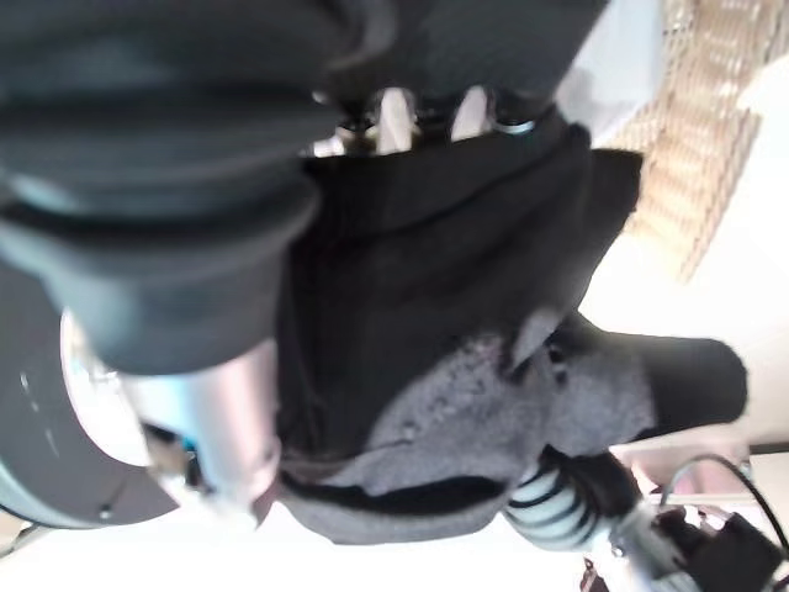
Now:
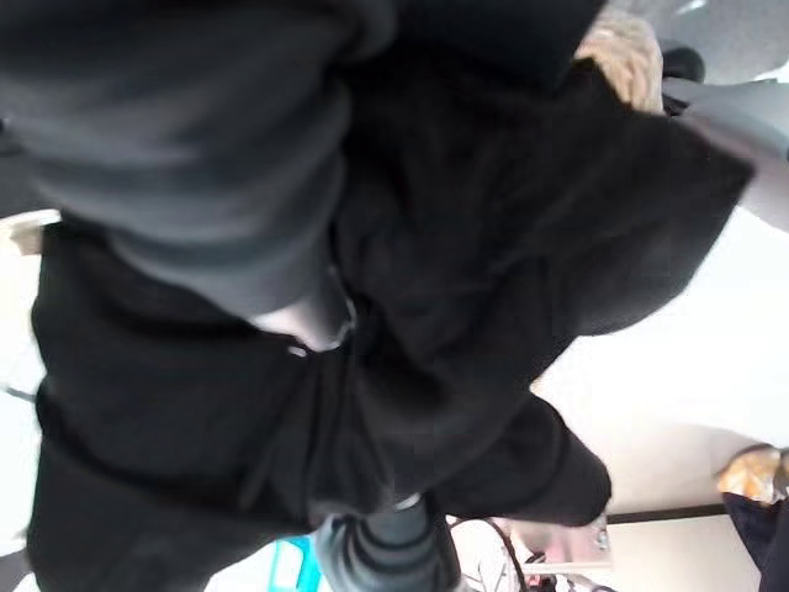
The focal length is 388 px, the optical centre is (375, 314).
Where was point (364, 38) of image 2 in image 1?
on the gripper
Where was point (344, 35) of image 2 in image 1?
on the gripper
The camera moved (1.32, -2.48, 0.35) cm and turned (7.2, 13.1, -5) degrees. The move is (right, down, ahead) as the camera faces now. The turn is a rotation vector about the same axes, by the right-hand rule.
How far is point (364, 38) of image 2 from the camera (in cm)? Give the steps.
Same point in image 1: it moves with the camera, so can't triangulate
Estimated depth: about 6.3 cm
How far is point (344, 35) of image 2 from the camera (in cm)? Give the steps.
Same point in image 1: it moves with the camera, so can't triangulate
Estimated depth: about 5.8 cm
